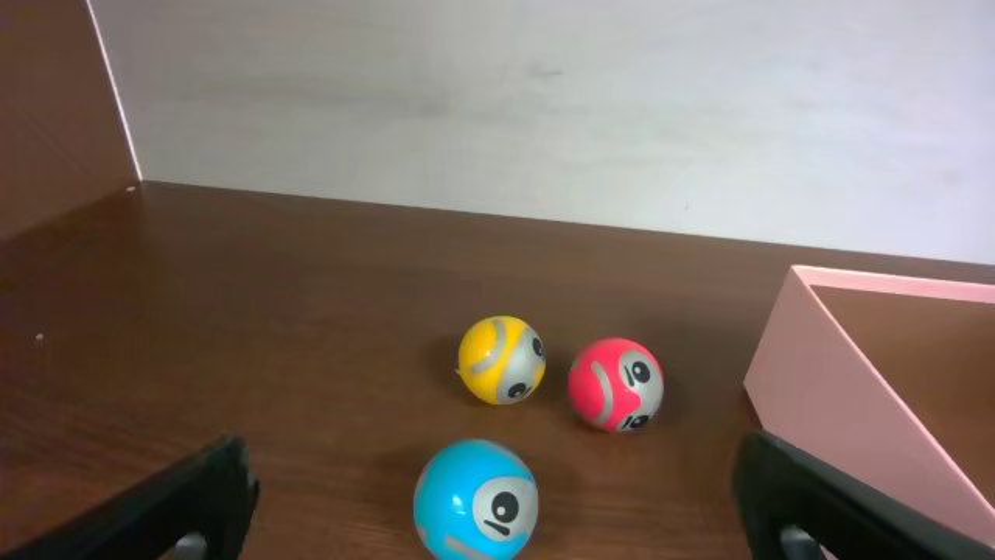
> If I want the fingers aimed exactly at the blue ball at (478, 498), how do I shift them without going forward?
0.9 centimetres to the left, then 10.9 centimetres down
